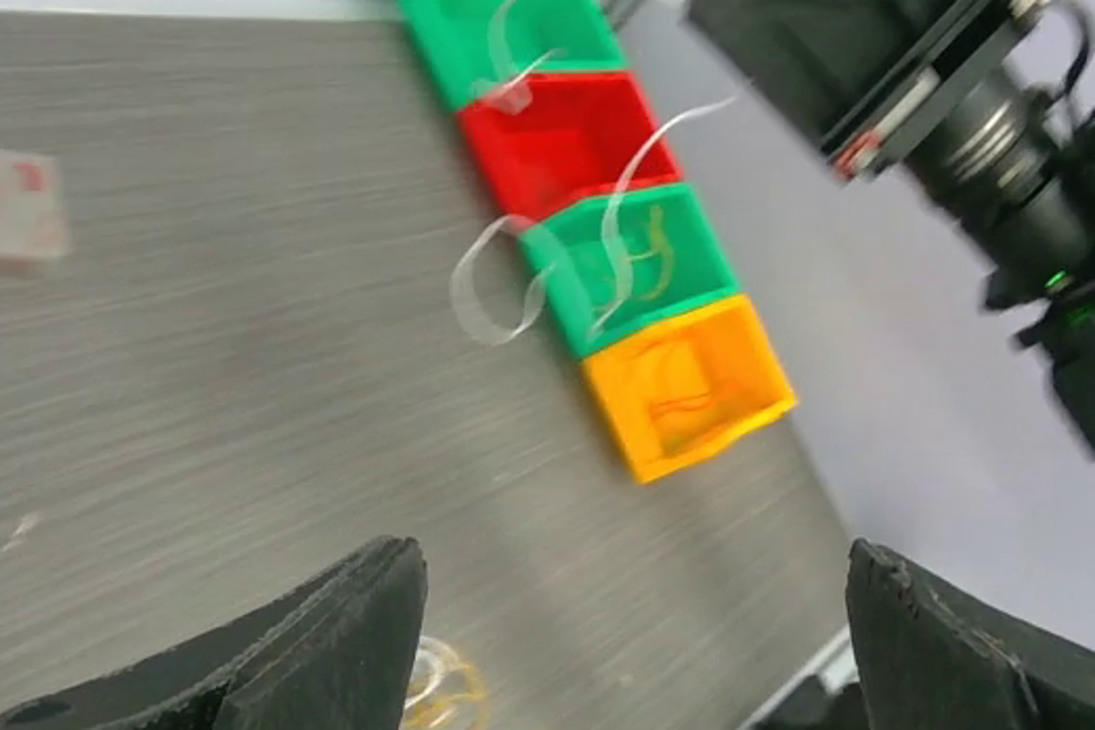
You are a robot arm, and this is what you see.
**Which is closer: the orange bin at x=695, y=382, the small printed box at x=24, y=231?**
the small printed box

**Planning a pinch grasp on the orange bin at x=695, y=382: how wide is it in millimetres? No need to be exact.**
about 123 mm

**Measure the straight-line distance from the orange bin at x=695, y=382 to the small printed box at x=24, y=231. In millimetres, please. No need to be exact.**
about 541 mm

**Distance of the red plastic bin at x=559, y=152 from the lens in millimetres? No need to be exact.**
about 807 mm

